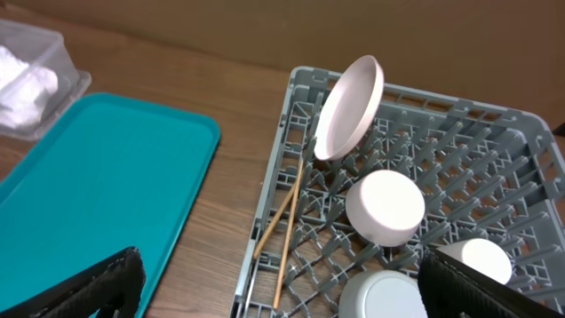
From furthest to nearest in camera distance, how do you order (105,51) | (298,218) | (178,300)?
(105,51), (298,218), (178,300)

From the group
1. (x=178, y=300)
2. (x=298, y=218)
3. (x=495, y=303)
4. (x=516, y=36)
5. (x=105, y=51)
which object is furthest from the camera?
(x=105, y=51)

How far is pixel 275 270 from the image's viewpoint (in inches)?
16.76

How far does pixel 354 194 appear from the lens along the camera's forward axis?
43.4cm

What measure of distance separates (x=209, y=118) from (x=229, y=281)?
30.3 centimetres

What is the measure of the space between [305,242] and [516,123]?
46.6 centimetres

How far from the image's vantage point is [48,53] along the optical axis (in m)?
0.508

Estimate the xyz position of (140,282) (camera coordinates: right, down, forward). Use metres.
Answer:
(-0.047, 0.041, 0.094)

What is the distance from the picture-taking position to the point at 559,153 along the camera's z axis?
19.04 inches

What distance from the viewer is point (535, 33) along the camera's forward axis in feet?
1.680

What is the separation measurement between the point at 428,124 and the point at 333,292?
342mm

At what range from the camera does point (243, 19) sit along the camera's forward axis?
609 mm

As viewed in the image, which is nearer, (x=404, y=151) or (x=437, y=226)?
(x=437, y=226)

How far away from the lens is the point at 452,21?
0.525m

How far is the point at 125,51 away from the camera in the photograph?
0.688 metres

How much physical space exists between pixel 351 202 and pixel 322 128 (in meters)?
0.161

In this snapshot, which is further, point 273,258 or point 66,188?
point 66,188

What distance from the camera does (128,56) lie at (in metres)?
0.678

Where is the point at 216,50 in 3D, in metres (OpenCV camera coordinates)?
(-0.160, -0.263, 0.692)

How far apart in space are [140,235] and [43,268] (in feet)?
0.435

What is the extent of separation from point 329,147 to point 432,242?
0.744 feet

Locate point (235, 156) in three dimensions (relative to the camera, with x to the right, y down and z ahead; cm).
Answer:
(-8.8, -0.4, 54.7)

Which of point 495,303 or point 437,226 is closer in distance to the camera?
point 495,303
